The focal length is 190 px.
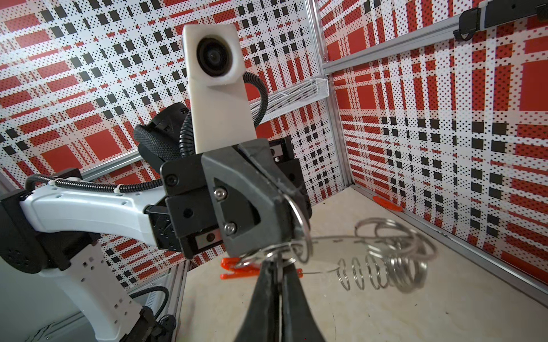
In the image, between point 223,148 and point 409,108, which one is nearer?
point 223,148

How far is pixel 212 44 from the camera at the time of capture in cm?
11.7

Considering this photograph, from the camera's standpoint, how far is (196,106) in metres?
0.131

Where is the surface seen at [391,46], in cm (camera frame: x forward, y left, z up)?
(43.3, -25.7, 25.5)

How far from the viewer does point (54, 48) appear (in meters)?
0.504

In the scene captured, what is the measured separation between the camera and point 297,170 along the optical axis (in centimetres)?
16.1

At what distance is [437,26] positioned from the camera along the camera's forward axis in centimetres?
33.4

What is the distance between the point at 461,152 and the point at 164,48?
813 mm

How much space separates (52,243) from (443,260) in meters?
0.740

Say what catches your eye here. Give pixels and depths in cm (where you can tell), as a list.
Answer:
- lone red-orange strip [387,204]: 67.8 cm
- table [385,320]: 38.7 cm
- keyring [394,266]

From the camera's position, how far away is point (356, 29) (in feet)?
1.755

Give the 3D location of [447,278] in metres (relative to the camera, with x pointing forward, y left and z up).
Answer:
(0.414, -0.367, -0.224)

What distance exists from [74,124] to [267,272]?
0.766m

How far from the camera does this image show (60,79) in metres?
0.522

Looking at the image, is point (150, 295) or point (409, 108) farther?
point (150, 295)

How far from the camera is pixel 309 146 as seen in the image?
795 mm

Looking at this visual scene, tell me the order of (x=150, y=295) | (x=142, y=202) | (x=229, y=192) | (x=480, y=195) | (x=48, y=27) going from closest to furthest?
1. (x=229, y=192)
2. (x=142, y=202)
3. (x=480, y=195)
4. (x=48, y=27)
5. (x=150, y=295)

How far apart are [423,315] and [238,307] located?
0.419m
